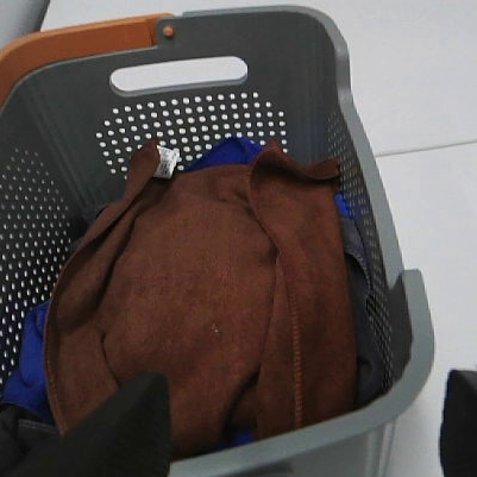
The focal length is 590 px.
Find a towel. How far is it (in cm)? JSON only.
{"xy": [200, 308], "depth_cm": 34.7}
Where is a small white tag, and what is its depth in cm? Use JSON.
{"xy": [165, 161], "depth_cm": 51.7}
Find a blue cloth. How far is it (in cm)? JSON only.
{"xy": [223, 152], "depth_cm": 53.9}
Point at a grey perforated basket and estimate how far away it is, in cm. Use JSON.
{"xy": [282, 70], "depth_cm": 50.0}
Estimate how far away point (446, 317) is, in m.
0.495
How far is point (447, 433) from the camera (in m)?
0.117
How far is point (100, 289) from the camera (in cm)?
39.1
